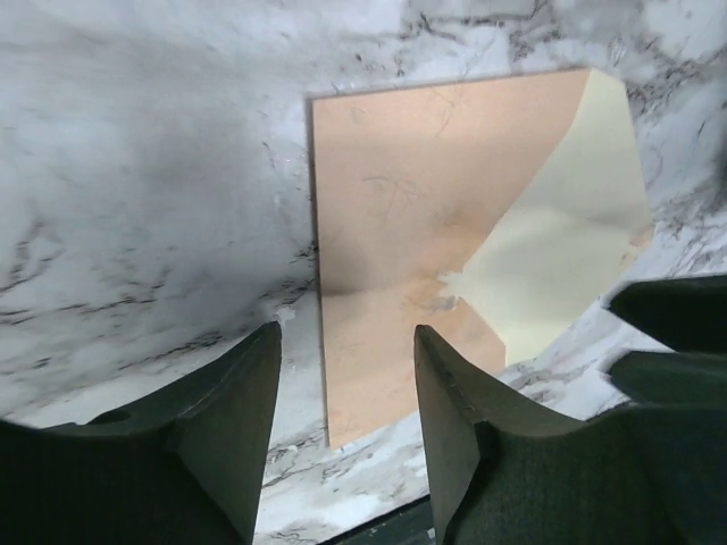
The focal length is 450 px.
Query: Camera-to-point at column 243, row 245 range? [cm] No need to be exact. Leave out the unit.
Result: 14
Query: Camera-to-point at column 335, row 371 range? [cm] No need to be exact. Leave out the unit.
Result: 19
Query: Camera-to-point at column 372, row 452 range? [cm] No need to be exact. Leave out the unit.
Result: 24
